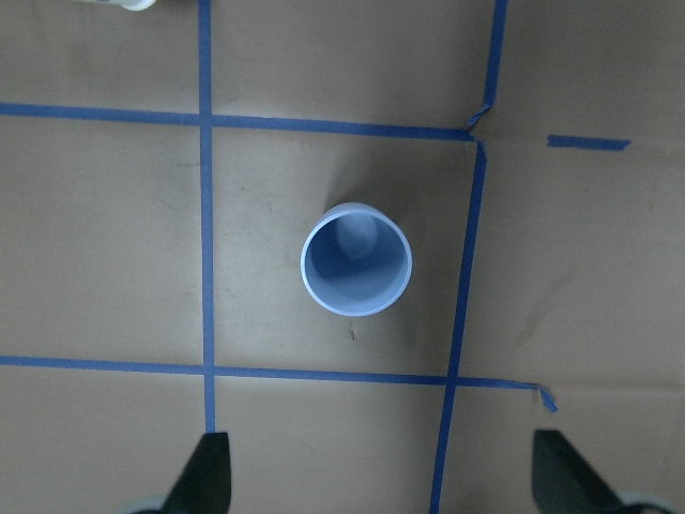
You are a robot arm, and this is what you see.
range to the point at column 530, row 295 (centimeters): 47.0
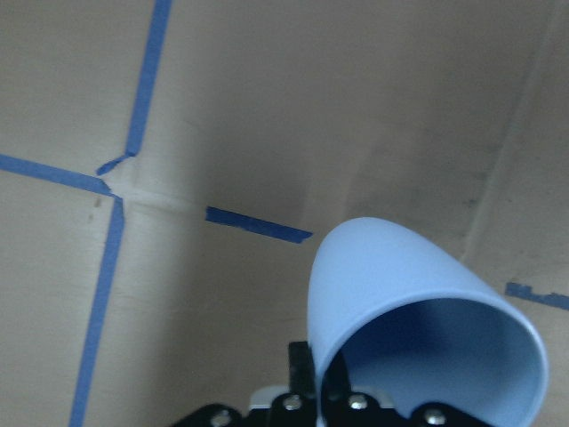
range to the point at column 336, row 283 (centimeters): 17.2
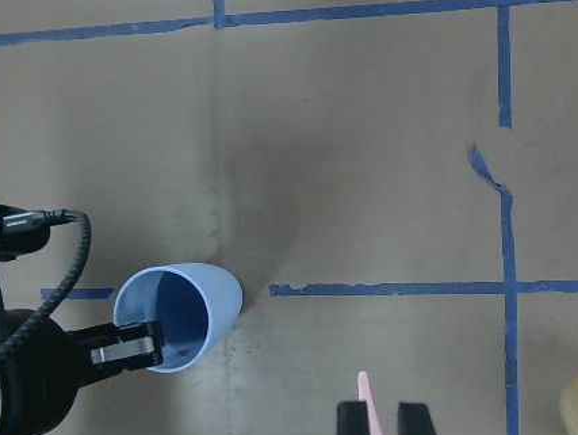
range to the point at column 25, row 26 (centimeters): 59.4
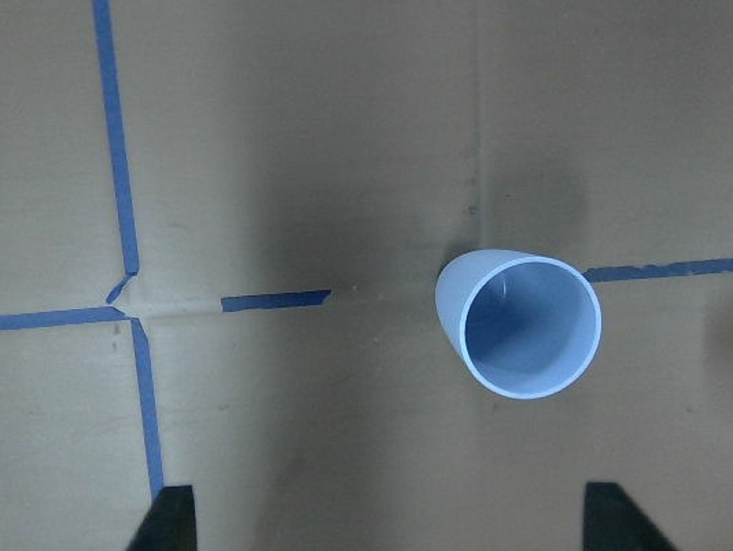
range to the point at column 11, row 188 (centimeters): 39.4
